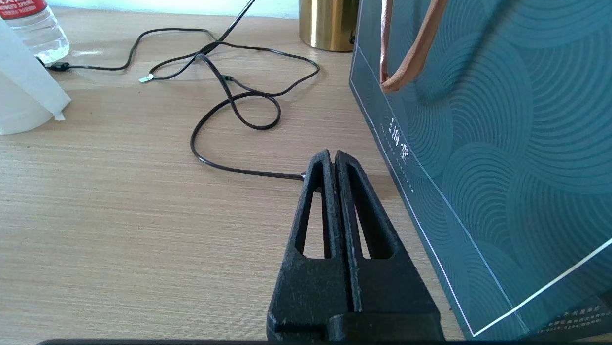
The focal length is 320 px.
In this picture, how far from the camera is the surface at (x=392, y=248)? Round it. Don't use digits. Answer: nine centimetres
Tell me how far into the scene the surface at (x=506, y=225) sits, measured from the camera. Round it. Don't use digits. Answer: sixteen centimetres
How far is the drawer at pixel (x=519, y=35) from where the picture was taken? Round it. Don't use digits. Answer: drawer not visible
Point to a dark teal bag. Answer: (x=483, y=117)
